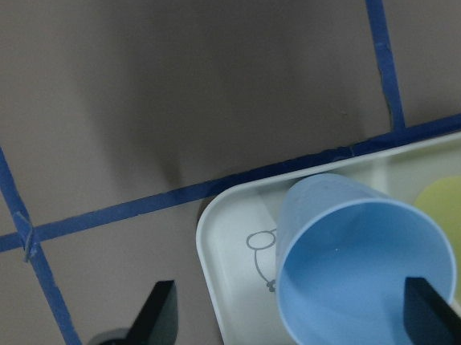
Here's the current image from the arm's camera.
<question>Tell me whether the jaws would still fall short of the IKEA cup at 361,269 once pushed 10 centimeters along their axis.</question>
<answer>no</answer>
<question>Find the left/right offset of the IKEA cup at 361,269 relative to the tips of the gripper. I need it in centimeters.</question>
<answer>4.3 centimeters right</answer>
